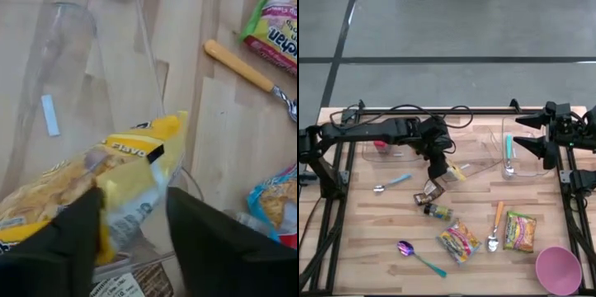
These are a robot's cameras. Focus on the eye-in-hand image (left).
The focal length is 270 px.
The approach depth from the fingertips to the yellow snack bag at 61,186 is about 0.018 m.
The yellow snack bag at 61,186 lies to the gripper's left.
